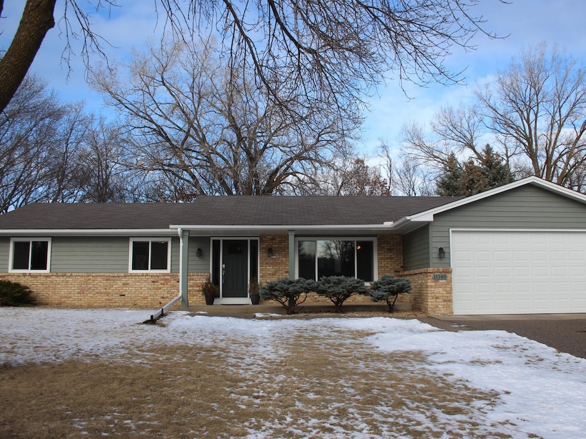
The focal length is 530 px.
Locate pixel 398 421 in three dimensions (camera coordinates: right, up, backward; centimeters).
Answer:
(97, -185, -480)

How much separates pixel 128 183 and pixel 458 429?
1171 inches

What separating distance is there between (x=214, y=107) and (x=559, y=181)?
19969 millimetres

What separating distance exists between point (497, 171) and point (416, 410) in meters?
27.9

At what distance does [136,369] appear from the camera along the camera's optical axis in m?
6.54

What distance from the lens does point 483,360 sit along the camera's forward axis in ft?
23.7

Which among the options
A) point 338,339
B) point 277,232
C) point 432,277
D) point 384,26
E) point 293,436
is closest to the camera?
point 293,436

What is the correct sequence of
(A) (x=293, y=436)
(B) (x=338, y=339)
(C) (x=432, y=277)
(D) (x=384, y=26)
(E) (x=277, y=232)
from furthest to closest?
1. (E) (x=277, y=232)
2. (C) (x=432, y=277)
3. (B) (x=338, y=339)
4. (D) (x=384, y=26)
5. (A) (x=293, y=436)

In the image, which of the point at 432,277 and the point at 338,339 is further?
the point at 432,277

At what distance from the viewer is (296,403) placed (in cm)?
536

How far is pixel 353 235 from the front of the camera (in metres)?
16.4

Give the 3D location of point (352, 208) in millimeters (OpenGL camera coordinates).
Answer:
(2012, 379, -17601)

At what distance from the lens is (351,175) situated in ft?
103

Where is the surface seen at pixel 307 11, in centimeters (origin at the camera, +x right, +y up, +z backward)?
(19, 271, -685)

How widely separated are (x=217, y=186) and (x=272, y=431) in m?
26.9

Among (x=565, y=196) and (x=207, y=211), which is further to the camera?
(x=207, y=211)

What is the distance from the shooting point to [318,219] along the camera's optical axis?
15550 millimetres

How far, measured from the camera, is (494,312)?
1317 cm

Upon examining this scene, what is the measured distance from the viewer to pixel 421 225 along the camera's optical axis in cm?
1408

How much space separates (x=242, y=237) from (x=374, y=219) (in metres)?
4.15

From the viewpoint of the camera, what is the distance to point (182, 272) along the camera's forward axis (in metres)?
15.1

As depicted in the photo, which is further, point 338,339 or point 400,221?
point 400,221

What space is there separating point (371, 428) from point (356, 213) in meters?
12.3
